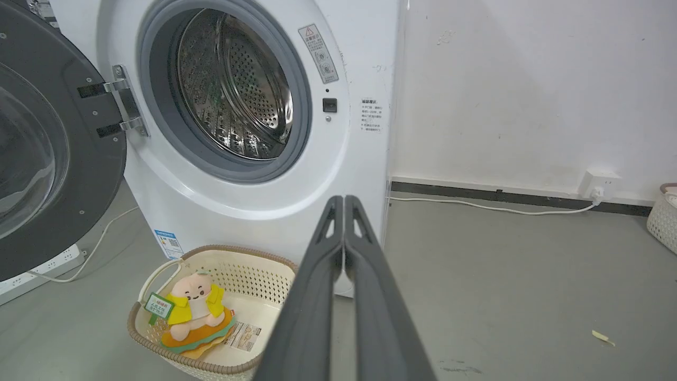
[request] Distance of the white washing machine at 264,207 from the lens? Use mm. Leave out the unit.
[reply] 549
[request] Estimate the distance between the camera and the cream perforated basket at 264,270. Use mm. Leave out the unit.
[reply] 599
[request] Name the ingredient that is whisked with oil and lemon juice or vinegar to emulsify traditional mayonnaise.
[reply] Egg yolk
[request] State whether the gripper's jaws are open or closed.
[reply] Closed, or very nearly so.
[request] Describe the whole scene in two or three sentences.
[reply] A white front-loading washing machine stands on a grey floor with its round door swung open, showing an empty-looking metal drum. In front of it is a cream perforated basket holding a colourful soft toy, and part of another basket shows at the right edge. A white cable runs along the base of the white wall to an outlet.
